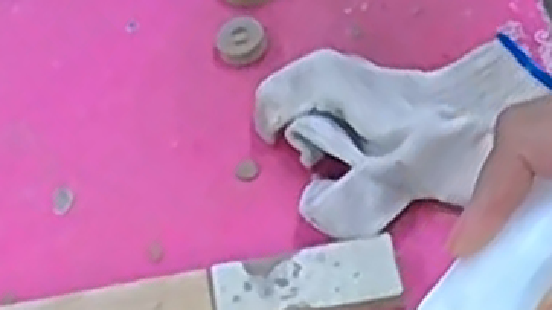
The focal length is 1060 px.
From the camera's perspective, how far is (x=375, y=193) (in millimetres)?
482

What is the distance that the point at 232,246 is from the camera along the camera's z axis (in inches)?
19.48

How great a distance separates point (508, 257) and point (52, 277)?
233mm

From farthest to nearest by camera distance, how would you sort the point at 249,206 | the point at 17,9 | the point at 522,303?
the point at 17,9 → the point at 249,206 → the point at 522,303

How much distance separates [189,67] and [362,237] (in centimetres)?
14.5

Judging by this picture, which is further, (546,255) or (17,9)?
(17,9)

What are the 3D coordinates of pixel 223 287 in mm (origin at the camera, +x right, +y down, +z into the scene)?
(-23, 58, 467)

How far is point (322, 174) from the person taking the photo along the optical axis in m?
0.502

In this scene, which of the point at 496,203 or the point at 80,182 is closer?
the point at 496,203

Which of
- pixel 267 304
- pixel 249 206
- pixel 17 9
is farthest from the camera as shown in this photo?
pixel 17 9

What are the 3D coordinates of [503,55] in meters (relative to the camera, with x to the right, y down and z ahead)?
(0.112, -0.049, 0.518)

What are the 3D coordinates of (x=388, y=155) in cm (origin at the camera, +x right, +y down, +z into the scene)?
(5.0, 0.0, 47.6)

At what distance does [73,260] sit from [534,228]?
23.6cm

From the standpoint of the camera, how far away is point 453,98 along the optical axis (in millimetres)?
508

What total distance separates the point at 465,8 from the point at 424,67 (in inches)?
1.76

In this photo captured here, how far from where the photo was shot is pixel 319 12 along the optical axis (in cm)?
56.8

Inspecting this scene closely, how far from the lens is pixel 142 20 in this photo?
58.6 centimetres

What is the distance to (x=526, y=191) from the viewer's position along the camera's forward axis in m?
0.357

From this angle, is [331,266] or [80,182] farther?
[80,182]

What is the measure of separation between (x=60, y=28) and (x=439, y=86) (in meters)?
0.213

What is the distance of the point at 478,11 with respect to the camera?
0.551m

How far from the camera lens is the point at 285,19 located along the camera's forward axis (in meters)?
0.565

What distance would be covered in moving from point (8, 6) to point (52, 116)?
0.280ft
